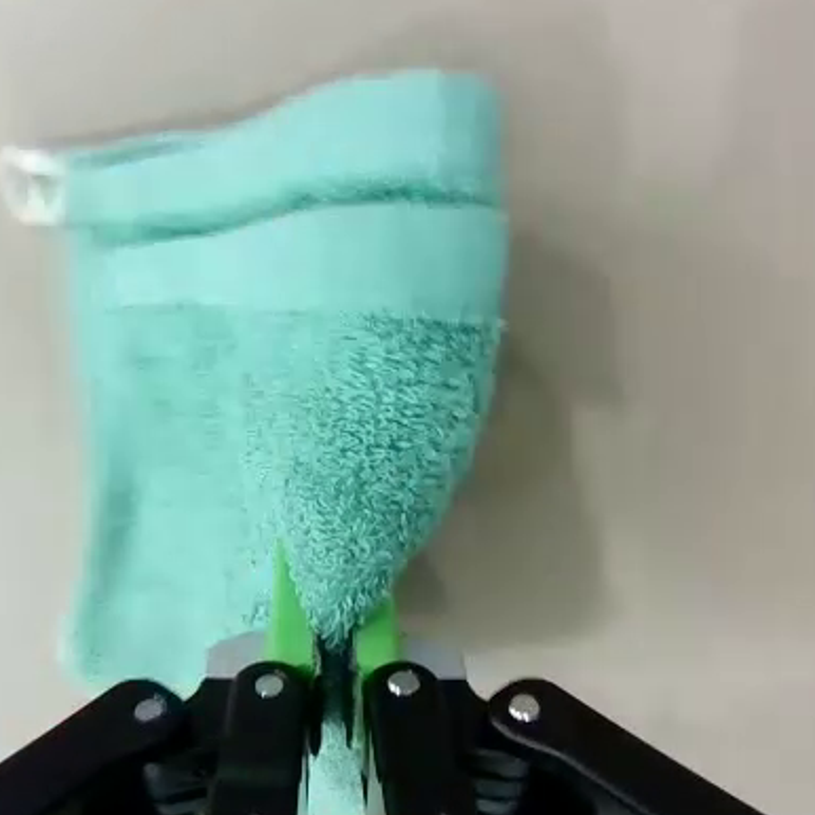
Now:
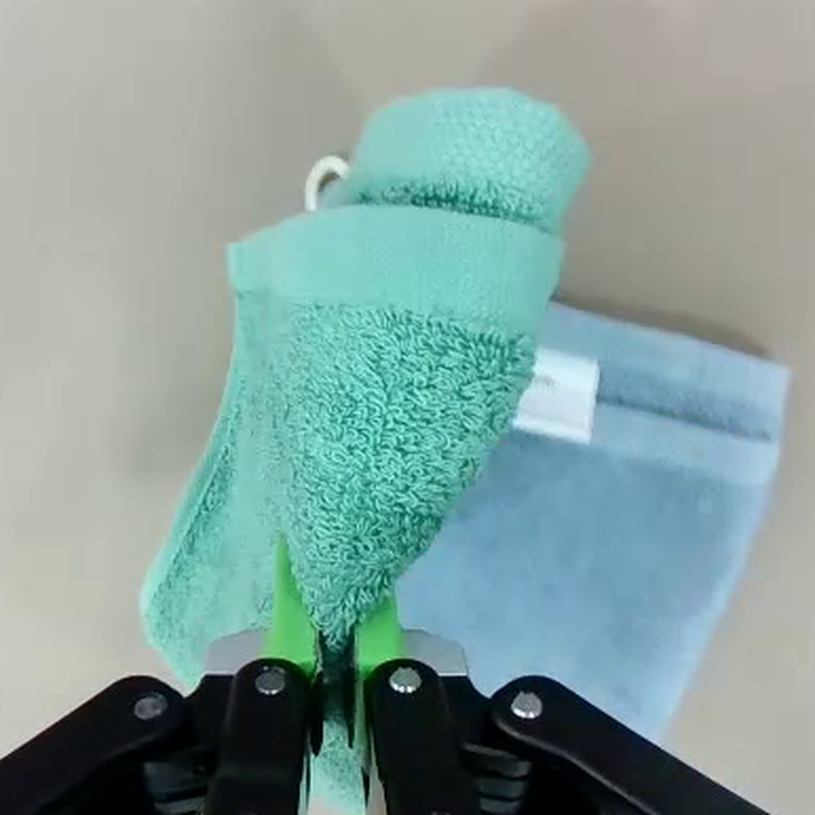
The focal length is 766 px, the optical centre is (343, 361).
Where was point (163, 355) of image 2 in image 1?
[716, 616]
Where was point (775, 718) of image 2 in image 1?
out of view
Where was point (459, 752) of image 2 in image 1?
on the gripper
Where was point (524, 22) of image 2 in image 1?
out of view
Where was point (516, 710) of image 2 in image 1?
on the gripper
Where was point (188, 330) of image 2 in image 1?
[762, 579]
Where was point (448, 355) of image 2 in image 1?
moved
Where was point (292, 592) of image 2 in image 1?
moved
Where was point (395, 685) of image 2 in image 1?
on the gripper
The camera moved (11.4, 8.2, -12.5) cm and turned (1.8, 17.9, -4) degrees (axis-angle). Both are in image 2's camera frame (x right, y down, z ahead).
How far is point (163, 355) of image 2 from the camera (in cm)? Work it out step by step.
Same point in image 1: (716, 616)
Lens distortion: too large to triangulate
Estimated depth ≈ 32.7 cm
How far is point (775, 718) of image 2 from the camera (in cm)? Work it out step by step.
Same point in image 1: out of view, so can't triangulate
Estimated depth ≈ 30.1 cm
